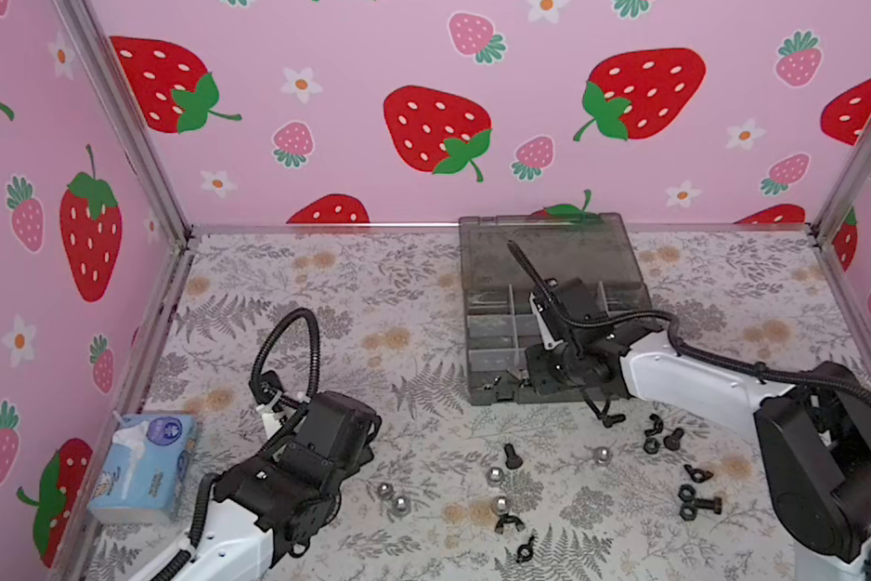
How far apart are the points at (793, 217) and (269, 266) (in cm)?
97.0
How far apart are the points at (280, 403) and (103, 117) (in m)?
0.617
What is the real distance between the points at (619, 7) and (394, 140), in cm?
40.8
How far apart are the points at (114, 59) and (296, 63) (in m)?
0.263
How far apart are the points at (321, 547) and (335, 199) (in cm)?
61.4
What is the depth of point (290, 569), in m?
0.856
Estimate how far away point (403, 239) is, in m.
1.218
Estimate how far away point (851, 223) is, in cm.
120.6
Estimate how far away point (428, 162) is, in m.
1.166
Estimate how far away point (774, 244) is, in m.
1.222
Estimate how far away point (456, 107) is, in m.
1.084
